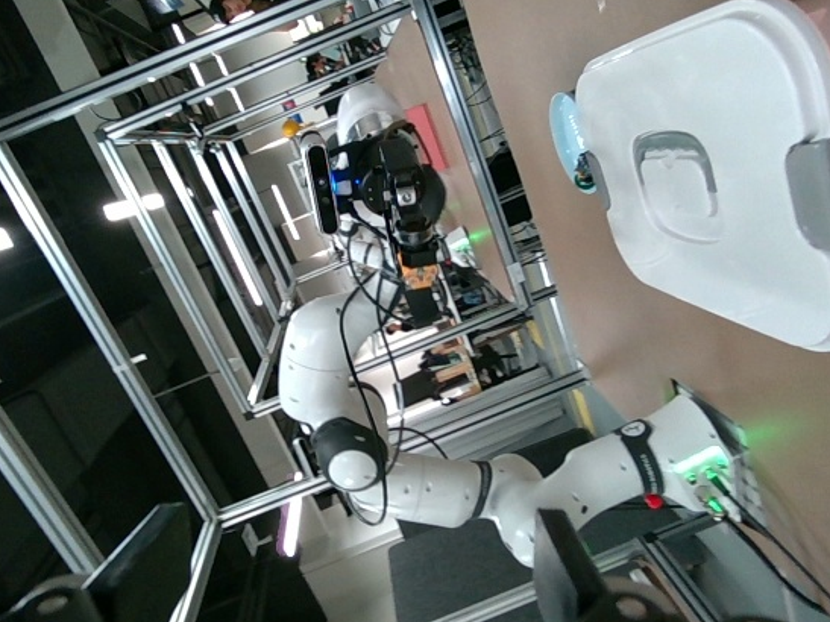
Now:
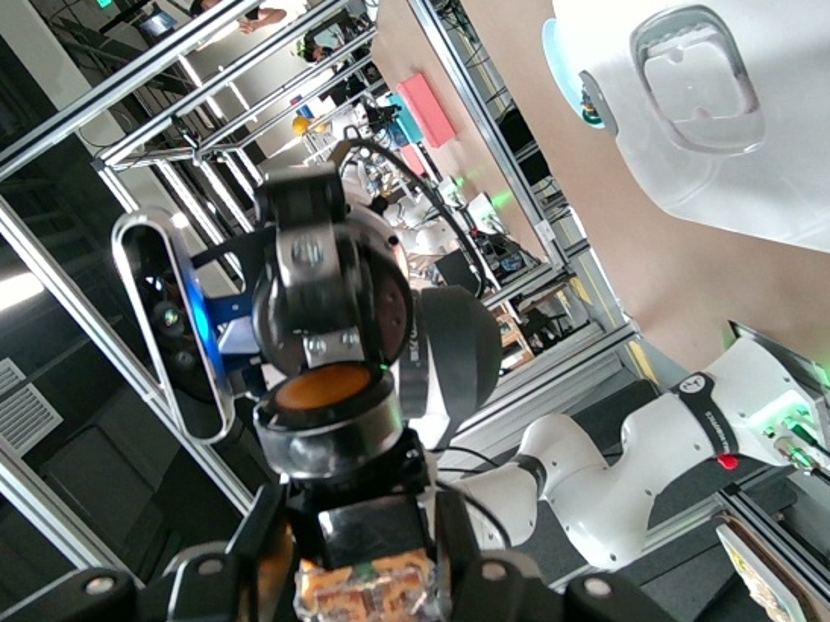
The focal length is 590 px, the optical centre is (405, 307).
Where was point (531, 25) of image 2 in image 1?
[541, 92]
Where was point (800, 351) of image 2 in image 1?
[726, 412]
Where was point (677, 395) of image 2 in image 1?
[619, 436]
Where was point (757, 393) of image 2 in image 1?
[687, 444]
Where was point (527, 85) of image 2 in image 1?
[526, 141]
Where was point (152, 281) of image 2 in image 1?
moved
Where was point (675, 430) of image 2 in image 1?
[613, 465]
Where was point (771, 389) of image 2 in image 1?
[698, 442]
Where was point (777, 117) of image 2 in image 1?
[733, 226]
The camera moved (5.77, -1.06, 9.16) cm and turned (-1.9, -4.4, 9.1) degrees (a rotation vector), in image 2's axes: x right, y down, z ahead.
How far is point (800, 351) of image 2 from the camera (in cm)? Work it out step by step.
In image 1: (726, 412)
Lens distortion: small
With the camera's turn undone = (726, 412) rotated by (1.9, 4.4, -9.1) degrees = (798, 339)
Shift in y = 339 - 351 = -12 px
Pixels from centre = 339 - 307 = 32 px
Depth = (focal length · move down - pixels from centre · move ahead) / shift = (590 · (-1.06) - 32 · 9.16) / (-12) = (-625.4 - 293.12) / (-12) = -918.52 / (-12) = 76.5 cm
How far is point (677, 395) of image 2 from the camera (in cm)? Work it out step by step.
In image 1: (619, 436)
Lens distortion: small
With the camera's turn undone = (619, 436) rotated by (1.9, 4.4, -9.1) degrees = (687, 380)
Shift in y = 380 - 395 = -15 px
Pixels from centre = 380 - 307 = 73 px
Depth = (focal length · move down - pixels from centre · move ahead) / shift = (590 · (-1.06) - 73 · 9.16) / (-15) = (-625.4 - 668.68) / (-15) = -1294.08 / (-15) = 86.3 cm
